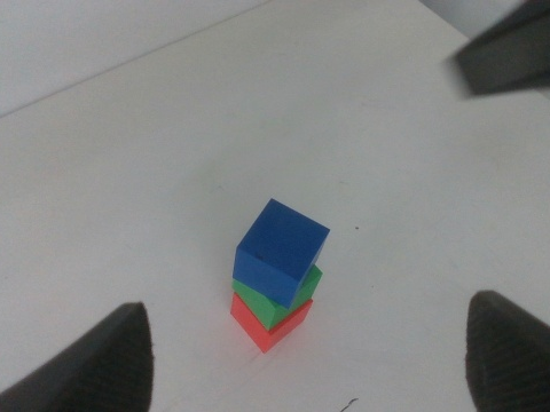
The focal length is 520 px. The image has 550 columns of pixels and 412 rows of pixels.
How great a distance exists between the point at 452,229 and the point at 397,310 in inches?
4.94

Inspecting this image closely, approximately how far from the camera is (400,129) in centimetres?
66.9

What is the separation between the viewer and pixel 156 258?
535mm

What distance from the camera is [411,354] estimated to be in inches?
19.30

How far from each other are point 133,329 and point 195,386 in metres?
0.379

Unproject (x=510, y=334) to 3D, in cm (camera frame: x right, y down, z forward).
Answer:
(4.4, 2.4, 9.5)

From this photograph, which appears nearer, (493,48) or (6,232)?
(493,48)

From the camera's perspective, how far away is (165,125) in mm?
643

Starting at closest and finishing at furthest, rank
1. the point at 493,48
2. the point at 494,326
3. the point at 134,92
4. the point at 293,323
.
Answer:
1. the point at 494,326
2. the point at 493,48
3. the point at 293,323
4. the point at 134,92

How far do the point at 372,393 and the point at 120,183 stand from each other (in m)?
0.346

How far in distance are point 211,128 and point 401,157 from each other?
239mm

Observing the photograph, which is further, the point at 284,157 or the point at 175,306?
the point at 284,157

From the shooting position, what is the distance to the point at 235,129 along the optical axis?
0.655m

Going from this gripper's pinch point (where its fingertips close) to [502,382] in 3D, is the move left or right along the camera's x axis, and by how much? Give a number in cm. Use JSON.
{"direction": "right", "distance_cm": 3.6}

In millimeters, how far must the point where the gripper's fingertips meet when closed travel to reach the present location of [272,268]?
242

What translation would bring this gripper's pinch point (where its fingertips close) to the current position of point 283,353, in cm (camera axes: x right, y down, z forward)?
(-0.1, 10.6, 36.4)

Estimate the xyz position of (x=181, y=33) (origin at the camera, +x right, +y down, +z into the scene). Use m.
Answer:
(-0.122, -0.225, 0.685)

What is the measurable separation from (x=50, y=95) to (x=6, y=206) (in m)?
0.166

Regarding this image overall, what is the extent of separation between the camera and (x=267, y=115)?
67.6 cm

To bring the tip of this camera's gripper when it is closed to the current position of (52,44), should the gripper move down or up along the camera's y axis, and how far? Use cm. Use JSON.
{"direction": "up", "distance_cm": 20.0}

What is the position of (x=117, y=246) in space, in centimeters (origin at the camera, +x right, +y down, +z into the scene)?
(-16.1, 4.2, 53.9)

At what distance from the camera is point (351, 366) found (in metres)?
0.480

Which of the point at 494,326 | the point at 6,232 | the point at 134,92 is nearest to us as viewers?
the point at 494,326

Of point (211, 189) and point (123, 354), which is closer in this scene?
point (123, 354)

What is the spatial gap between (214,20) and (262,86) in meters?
0.113

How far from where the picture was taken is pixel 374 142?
654 mm

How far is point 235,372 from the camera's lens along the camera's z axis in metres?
0.470
